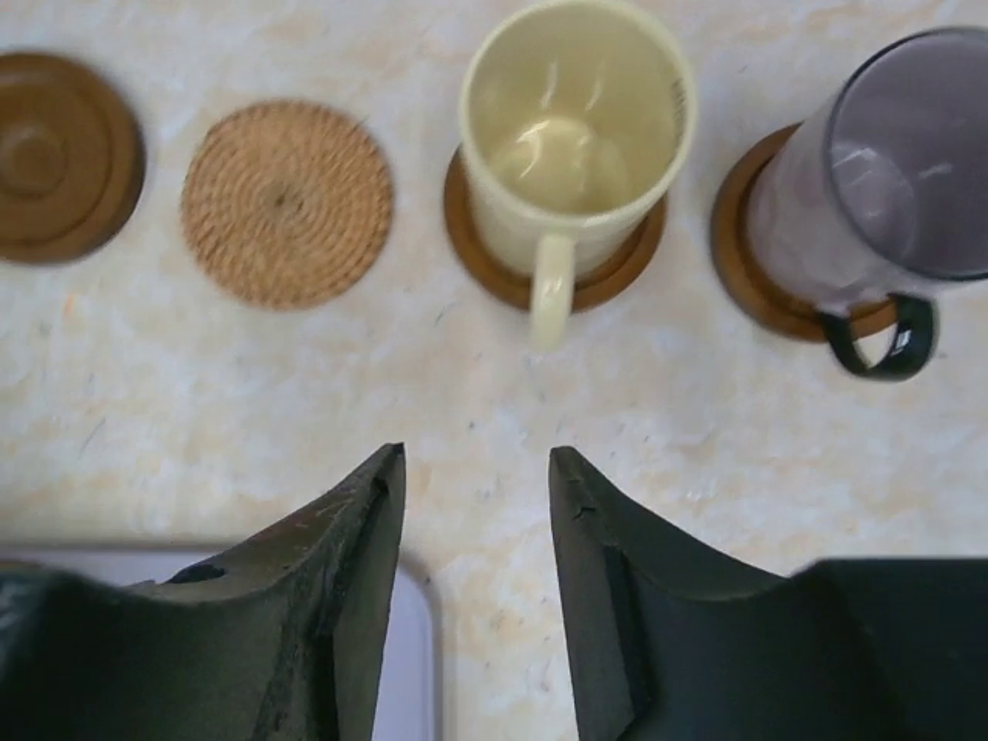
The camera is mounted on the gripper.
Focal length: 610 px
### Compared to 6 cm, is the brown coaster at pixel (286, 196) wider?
Yes.

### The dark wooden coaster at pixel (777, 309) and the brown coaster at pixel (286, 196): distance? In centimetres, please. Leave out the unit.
24.7

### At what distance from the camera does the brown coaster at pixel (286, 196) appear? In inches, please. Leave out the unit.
11.9

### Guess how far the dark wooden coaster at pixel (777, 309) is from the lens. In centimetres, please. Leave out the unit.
29.0

